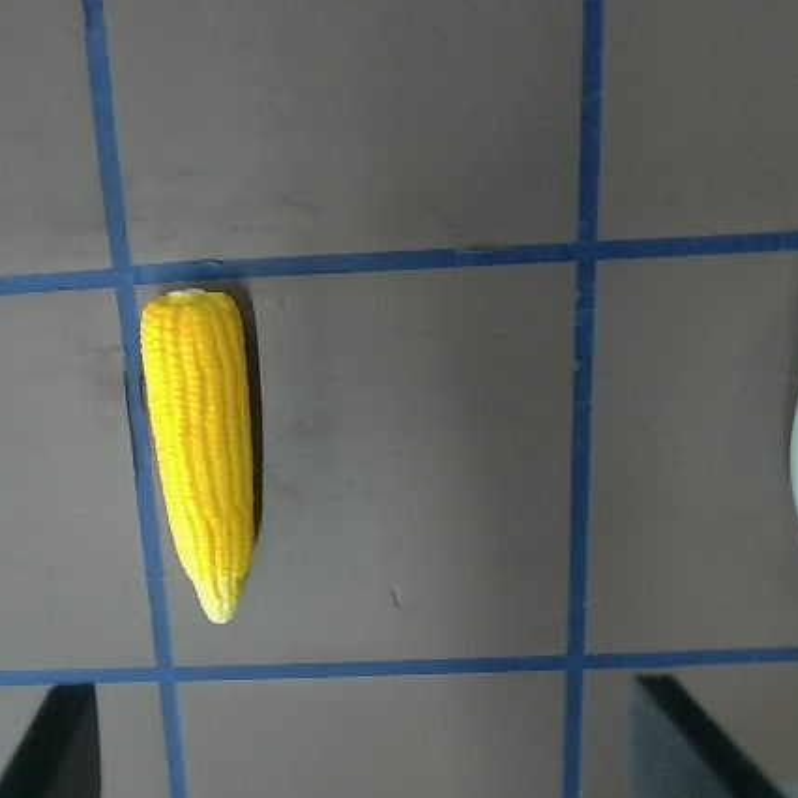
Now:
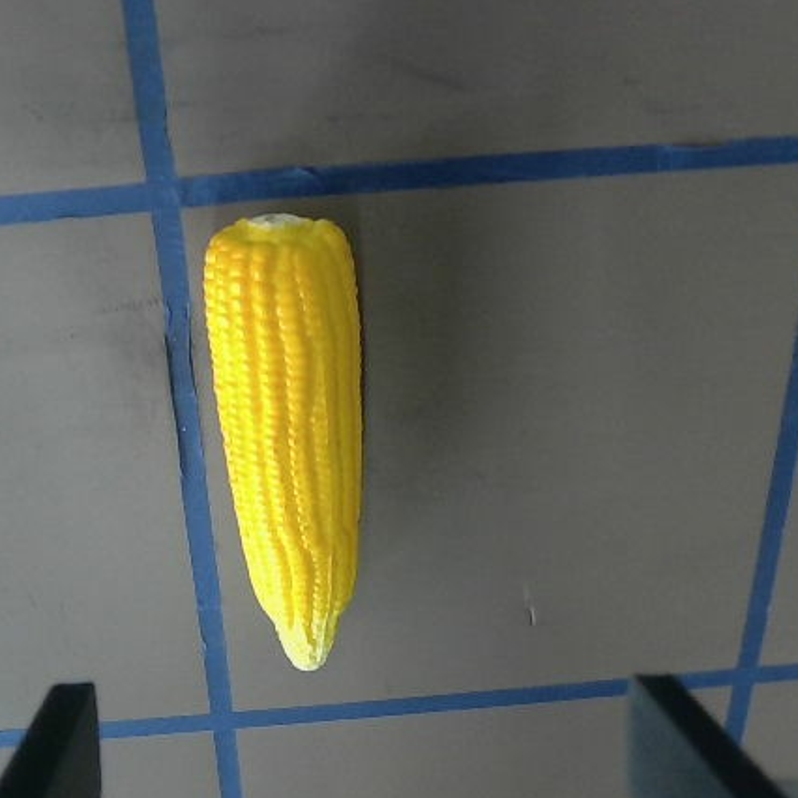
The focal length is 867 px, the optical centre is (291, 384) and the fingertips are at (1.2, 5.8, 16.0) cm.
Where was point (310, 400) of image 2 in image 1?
[205, 408]
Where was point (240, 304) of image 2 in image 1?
[158, 343]
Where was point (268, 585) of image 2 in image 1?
[185, 548]
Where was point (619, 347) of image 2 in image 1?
[442, 390]
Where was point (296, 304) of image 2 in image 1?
[194, 343]
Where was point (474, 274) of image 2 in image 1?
[333, 334]
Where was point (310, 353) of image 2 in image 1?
[203, 376]
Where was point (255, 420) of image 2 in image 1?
[170, 422]
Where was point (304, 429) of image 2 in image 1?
[201, 429]
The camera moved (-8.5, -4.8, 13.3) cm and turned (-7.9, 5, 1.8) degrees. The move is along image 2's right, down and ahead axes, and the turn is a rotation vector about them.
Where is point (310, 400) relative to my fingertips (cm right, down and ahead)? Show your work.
In image 1: (205, 408)
Lens distortion: small
With the camera's turn undone = (205, 408) rotated by (7.9, -5, -1.8) degrees = (126, 292)
Disparity in x = 126 - 310 = -184 px
Pixels from centre = 126 - 291 = -165 px
Depth = (focal length · move right - pixels from centre · move ahead) / disparity = (867 · (-8.5) - (-165) · 13.3) / (-184) = (-7369.5 - (-2194.5)) / (-184) = -5175 / (-184) = 28.1 cm
Right of the camera = (x - centre x) · depth / focal length = (310 - 291) · 28.1 / 867 = 0.6 cm
Down from the camera = (y - centre y) · depth / focal length = (400 - 384) · 28.1 / 867 = 0.5 cm
From the fingertips = (right, down, depth) - fingertips = (0.6, 0.5, 28.1) - (1.2, 5.8, 16.0) = (-0.6, -5.3, 12.1) cm
Is that point where the fingertips would close? no
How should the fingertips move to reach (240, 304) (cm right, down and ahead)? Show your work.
In image 1: (158, 343)
Lens distortion: small
With the camera's turn undone = (158, 343) rotated by (7.9, -5, -1.8) degrees = (73, 225)
Disparity in x = 73 - 240 = -167 px
Pixels from centre = 73 - 291 = -218 px
Depth = (focal length · move right - pixels from centre · move ahead) / disparity = (867 · (-8.5) - (-218) · 13.3) / (-167) = (-7369.5 - (-2899.4)) / (-167) = -4470.1 / (-167) = 26.8 cm
Right of the camera = (x - centre x) · depth / focal length = (240 - 291) · 26.8 / 867 = -1.6 cm
Down from the camera = (y - centre y) · depth / focal length = (304 - 384) · 26.8 / 867 = -2.5 cm
From the fingertips = (right, down, depth) - fingertips = (-1.6, -2.5, 26.8) - (1.2, 5.8, 16.0) = (-2.8, -8.3, 10.8) cm
Is that point where the fingertips would close? no
